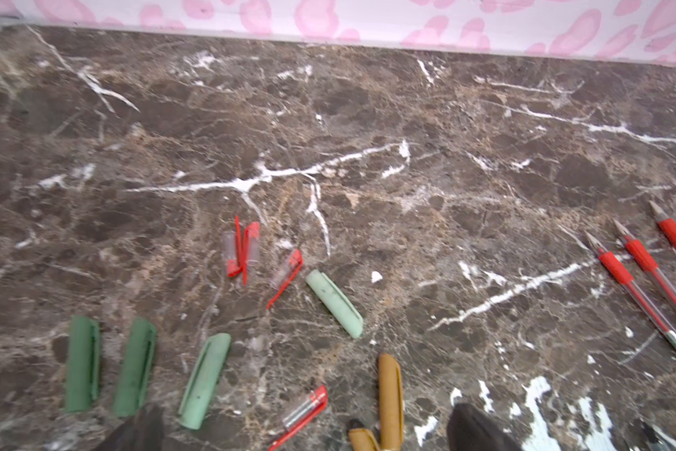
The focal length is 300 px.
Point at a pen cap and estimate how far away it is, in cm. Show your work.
Position in the image: (334, 303)
Edges: (311, 271), (362, 333)
Apparent size = √((362 - 311)² + (333 - 271)²) = 80 px
Physical size ≈ 6.0 cm
Depth = focal length × physical size / apparent size = 300 × 6.0 / 80 = 22.5 cm
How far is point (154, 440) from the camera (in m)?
0.088
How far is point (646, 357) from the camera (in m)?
0.258
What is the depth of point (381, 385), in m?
0.218
